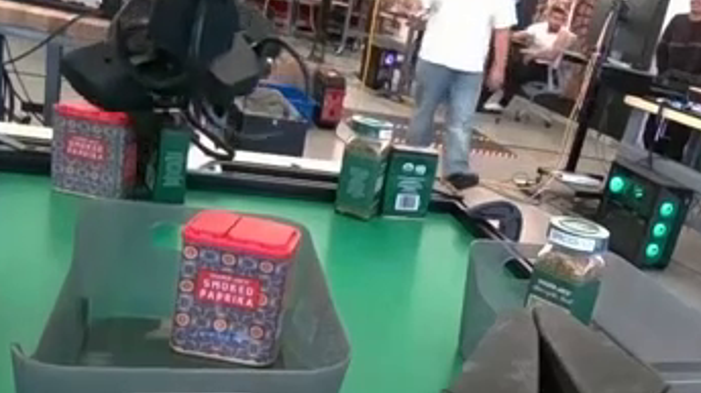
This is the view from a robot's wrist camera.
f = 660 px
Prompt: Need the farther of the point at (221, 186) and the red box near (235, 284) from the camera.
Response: Looks like the point at (221, 186).

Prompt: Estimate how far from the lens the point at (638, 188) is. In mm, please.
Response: 3393 millimetres or so.

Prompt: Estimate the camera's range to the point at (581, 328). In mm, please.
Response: Looks like 89 millimetres.

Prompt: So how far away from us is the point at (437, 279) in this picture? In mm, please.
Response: I'd estimate 633 millimetres.

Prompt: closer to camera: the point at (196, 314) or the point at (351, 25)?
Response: It's the point at (196, 314).

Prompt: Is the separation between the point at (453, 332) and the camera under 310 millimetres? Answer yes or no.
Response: no

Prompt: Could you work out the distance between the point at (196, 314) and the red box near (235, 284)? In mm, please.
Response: Close to 33 millimetres.

